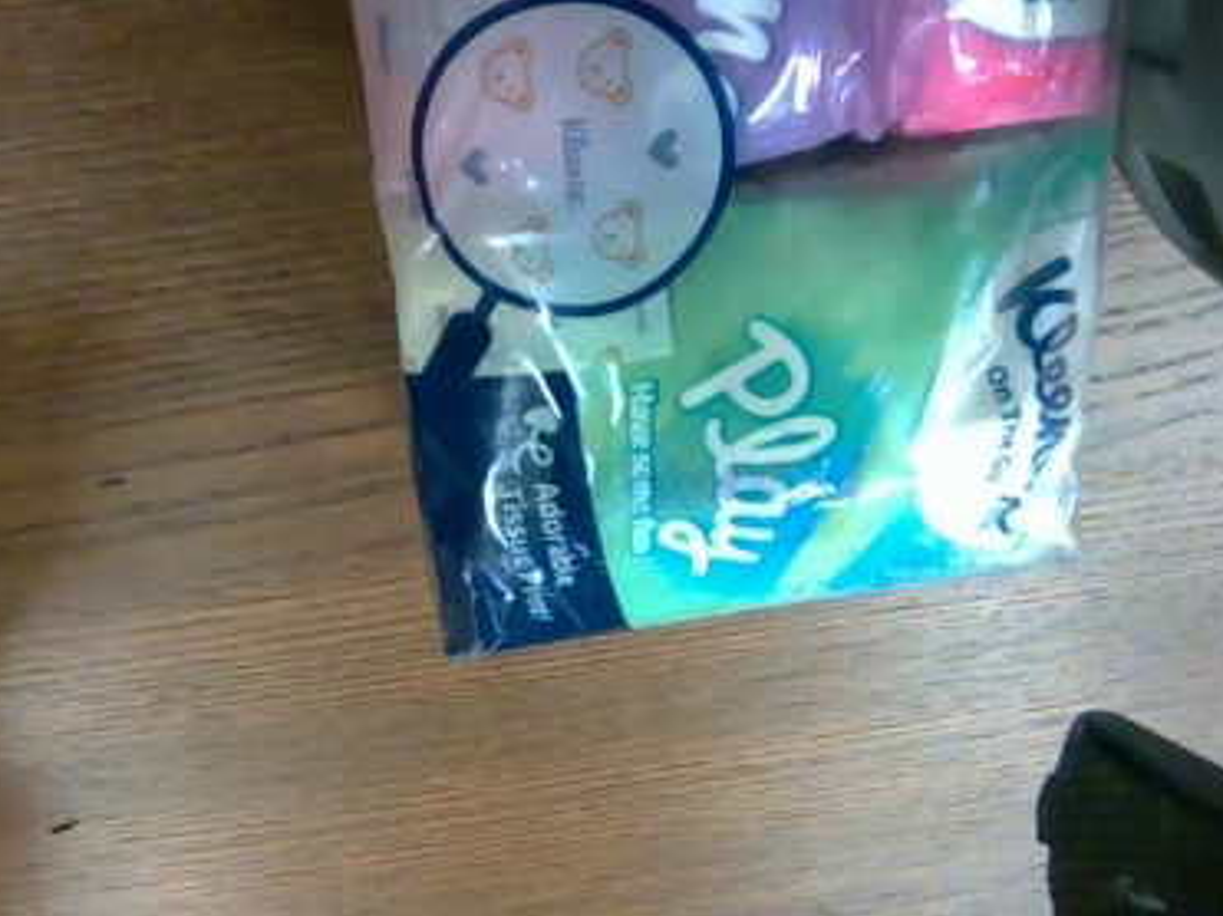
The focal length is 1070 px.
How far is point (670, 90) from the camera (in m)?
0.086
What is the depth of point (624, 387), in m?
0.099
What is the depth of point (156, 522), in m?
0.167
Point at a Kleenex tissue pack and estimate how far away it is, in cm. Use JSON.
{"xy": [733, 24], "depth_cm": 8.4}
